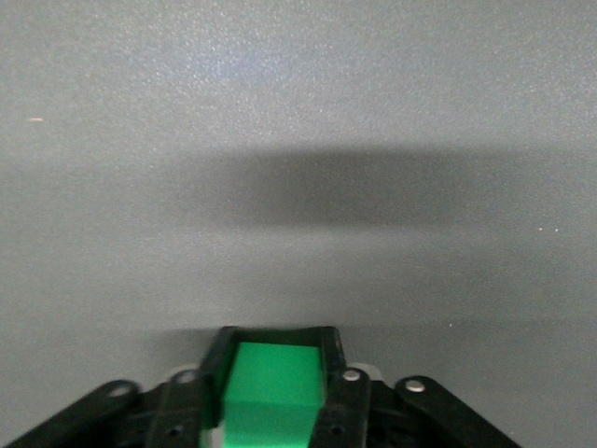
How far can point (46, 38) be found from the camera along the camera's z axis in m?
0.12

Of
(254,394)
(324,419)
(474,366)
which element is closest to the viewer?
(324,419)

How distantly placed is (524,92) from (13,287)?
21.0 cm

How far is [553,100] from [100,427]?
176 mm

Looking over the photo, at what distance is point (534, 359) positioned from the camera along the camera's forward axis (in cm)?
15.2

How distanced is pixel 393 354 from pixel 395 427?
0.163 feet

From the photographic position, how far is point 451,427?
0.09m

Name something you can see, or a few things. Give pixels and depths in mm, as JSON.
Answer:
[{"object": "green cube", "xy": [273, 392], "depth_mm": 127}]

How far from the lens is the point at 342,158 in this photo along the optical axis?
0.433 feet

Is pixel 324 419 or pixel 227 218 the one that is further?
pixel 227 218

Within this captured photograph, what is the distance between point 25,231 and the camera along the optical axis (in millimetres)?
141

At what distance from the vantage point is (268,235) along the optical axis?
0.460ft

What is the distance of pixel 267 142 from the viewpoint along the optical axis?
0.430ft

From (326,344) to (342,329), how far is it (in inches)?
0.45

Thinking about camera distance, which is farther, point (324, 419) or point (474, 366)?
point (474, 366)

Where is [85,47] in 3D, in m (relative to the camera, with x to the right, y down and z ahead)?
(-0.074, -0.062, 0.123)

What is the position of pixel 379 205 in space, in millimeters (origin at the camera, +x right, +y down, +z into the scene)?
(29, -8, 136)

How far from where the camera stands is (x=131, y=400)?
107 mm
